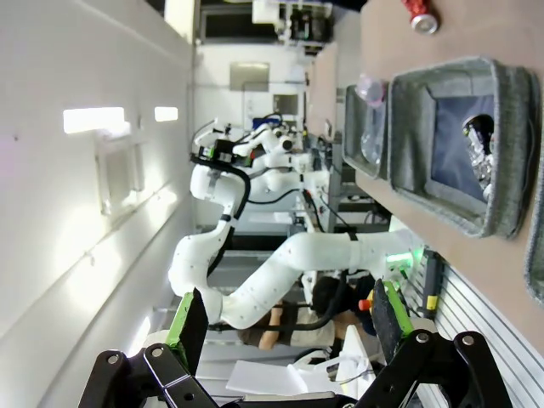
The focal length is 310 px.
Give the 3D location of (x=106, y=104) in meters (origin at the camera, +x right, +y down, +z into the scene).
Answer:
(-1.495, -0.964, 2.488)

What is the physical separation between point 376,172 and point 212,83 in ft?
17.716

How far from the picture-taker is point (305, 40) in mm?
4132

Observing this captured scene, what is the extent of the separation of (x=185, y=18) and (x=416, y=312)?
18.757ft

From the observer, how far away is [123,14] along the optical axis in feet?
8.123

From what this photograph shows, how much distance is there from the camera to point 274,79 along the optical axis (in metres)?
5.320

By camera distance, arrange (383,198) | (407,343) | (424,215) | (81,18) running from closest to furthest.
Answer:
(407,343)
(424,215)
(383,198)
(81,18)

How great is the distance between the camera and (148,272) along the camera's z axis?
3521 millimetres

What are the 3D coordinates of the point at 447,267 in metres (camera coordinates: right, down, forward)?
(0.444, 0.143, 0.689)

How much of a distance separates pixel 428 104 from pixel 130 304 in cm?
328.3

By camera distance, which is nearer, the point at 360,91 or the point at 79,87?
the point at 360,91

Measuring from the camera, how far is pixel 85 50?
2.015 metres

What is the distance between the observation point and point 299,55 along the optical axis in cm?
519.8

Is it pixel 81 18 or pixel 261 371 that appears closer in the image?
pixel 261 371

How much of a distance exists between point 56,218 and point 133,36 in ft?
7.172

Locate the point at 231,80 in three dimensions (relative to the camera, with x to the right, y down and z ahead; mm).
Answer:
(-700, -2374, 5368)

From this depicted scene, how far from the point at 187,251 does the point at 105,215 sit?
2.049 meters

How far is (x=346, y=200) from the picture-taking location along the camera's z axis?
2.025 m

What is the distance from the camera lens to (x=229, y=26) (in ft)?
16.875

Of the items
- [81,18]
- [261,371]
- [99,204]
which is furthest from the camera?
[99,204]

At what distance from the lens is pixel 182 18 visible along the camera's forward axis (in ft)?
15.378

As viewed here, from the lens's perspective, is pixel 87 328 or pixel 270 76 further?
pixel 270 76

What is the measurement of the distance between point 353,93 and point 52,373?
242.5cm
